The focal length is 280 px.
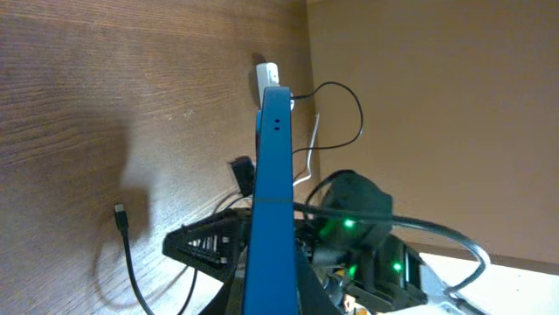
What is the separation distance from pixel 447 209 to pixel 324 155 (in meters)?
0.425

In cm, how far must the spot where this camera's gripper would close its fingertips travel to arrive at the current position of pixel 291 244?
2.6

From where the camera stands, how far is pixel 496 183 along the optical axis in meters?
0.797

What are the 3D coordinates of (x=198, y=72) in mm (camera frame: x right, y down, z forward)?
(-120, -127, 419)

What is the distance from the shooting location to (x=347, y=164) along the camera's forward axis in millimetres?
988

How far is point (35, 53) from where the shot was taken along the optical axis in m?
0.231

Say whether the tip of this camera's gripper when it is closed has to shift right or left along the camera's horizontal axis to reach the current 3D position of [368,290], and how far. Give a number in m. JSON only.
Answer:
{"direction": "right", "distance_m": 0.094}

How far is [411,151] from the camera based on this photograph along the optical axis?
87.8 centimetres

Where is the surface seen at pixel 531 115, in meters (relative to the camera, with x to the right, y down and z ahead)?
(0.648, -0.111, 0.723)

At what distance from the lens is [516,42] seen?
0.702m

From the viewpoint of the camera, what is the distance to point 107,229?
0.288 meters

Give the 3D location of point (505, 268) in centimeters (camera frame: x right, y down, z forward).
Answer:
(67.7, 33.0, 84.3)

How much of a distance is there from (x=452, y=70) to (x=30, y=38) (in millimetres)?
883

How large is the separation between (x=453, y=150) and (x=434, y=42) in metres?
0.313

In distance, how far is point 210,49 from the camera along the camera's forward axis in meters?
0.443

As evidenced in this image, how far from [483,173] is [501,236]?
20.5 centimetres

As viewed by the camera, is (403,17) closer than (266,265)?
No

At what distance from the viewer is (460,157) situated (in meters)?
0.821

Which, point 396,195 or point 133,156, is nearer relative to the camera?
point 133,156

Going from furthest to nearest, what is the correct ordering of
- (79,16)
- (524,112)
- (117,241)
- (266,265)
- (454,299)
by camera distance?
(524,112) > (454,299) > (117,241) > (79,16) > (266,265)

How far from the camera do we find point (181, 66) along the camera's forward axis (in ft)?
1.262

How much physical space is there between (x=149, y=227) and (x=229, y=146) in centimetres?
19.7

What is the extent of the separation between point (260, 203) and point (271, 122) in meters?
0.032

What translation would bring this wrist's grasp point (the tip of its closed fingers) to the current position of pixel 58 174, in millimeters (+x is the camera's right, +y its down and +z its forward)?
(-194, -19, 151)

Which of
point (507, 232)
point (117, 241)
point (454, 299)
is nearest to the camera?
point (117, 241)

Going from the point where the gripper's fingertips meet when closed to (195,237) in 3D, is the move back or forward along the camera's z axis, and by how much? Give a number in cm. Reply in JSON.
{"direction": "forward", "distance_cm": 18.9}

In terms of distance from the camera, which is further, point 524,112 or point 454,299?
point 524,112
